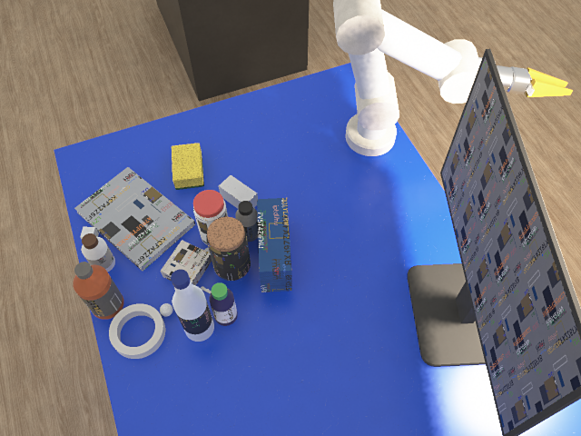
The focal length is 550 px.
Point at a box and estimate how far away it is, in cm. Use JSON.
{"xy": [237, 192], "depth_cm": 125.8}
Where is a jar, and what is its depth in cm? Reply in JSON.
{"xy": [229, 248], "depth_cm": 107.0}
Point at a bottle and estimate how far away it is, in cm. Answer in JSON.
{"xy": [97, 291], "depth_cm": 104.9}
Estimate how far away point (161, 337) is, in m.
1.101
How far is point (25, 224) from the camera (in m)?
2.164
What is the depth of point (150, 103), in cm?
250.4
